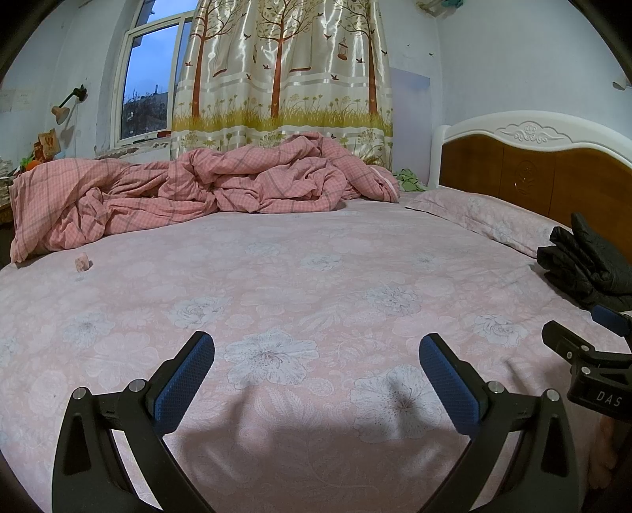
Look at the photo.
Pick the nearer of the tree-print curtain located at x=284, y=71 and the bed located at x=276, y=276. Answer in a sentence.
Of the tree-print curtain located at x=284, y=71 and the bed located at x=276, y=276, the shallower in depth is the bed.

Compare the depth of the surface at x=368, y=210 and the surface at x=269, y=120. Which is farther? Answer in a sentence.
When the surface at x=368, y=210 and the surface at x=269, y=120 are compared by camera distance, the farther is the surface at x=269, y=120.

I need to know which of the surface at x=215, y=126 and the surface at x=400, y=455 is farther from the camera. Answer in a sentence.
In this photo, of the surface at x=215, y=126 and the surface at x=400, y=455, the more distant one is the surface at x=215, y=126.

